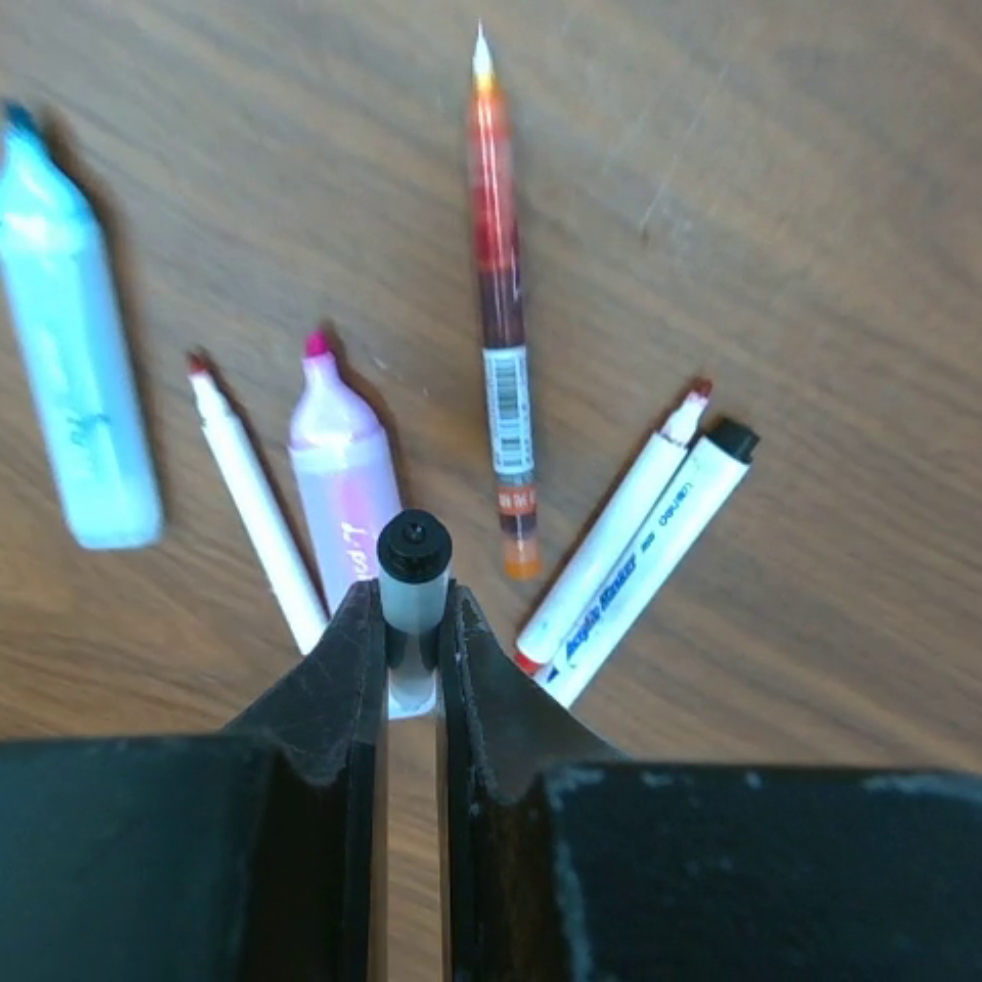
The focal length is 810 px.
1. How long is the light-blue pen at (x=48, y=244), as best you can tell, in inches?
4.1 inches
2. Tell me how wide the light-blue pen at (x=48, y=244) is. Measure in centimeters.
2.3 centimeters
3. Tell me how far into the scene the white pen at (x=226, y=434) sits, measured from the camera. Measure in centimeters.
19.6 centimeters
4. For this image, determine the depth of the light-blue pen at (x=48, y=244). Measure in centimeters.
17.4 centimeters
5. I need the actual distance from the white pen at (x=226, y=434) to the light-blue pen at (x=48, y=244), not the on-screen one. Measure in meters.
0.057 meters
